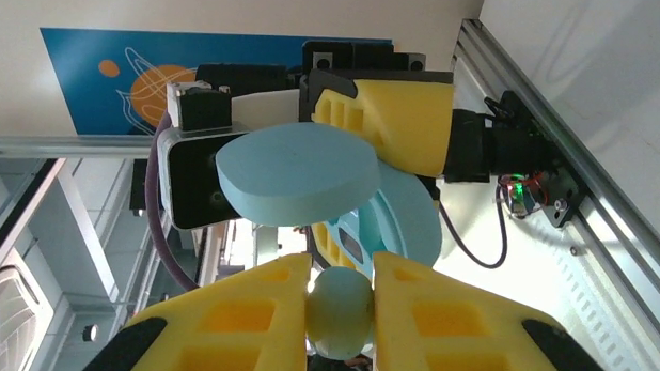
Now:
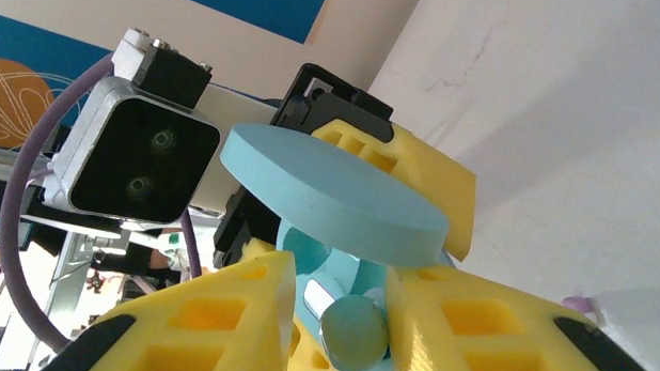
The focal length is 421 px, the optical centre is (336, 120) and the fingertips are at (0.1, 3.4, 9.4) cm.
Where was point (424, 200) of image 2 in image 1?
[370, 149]
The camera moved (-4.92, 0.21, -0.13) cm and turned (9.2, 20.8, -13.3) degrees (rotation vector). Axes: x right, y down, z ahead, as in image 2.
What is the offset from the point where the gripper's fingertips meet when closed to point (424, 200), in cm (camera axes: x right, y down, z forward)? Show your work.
Match in image 1: (370, 149)
Lens distortion: small
Corrected for the turn = (370, 149) rotated by (-9.2, -20.8, 13.3) degrees = (197, 210)
Disparity in x = 197 - 424 = -227 px
Pixels from centre = 197 - 336 = -139 px
Depth = (focal length * move right - pixels from centre * move ahead) / disparity = (421 * (-4.92) - (-139) * (-0.13)) / (-227) = (-2071.32 - 18.07) / (-227) = -2089.39 / (-227) = 9.2 cm
Right of the camera = (x - centre x) * depth / focal length = (424 - 336) * 9.2 / 421 = 1.9 cm
Down from the camera = (y - centre y) * depth / focal length = (200 - 120) * 9.2 / 421 = 1.7 cm
From the fingertips = (right, down, depth) - fingertips = (1.9, 1.7, 9.2) - (0.1, 3.4, 9.4) = (1.8, -1.7, -0.2) cm
Between the fingers? maybe
